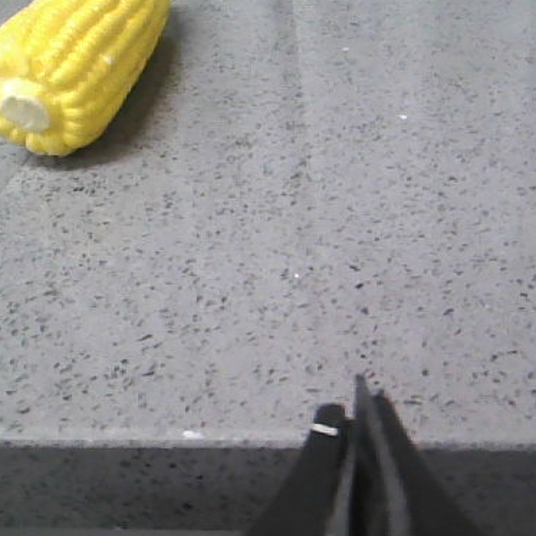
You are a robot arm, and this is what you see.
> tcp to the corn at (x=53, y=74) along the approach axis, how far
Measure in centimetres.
16.1
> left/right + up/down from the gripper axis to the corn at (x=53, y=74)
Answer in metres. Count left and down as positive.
[+0.107, -0.045]
